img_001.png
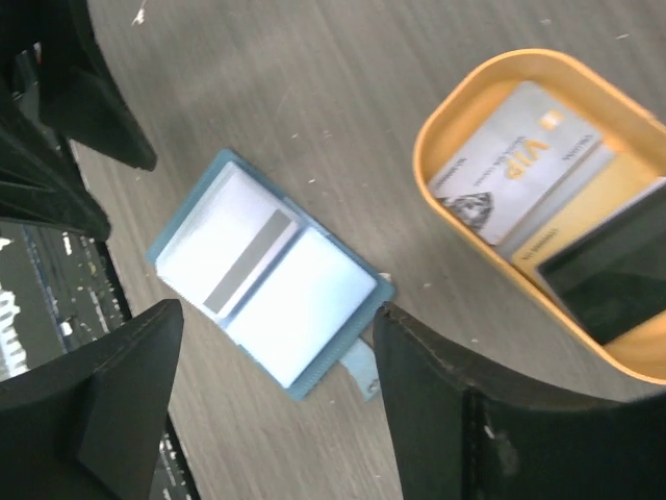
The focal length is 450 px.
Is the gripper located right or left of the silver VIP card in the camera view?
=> Left
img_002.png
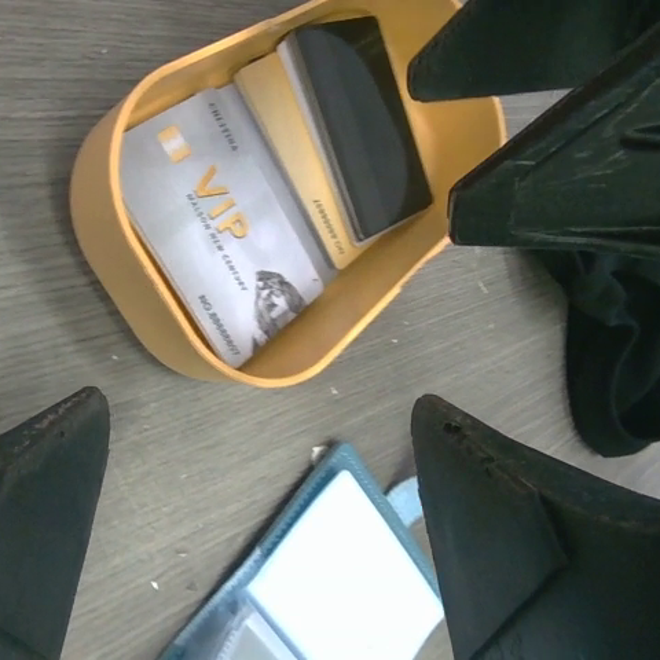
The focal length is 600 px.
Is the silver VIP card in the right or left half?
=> Left
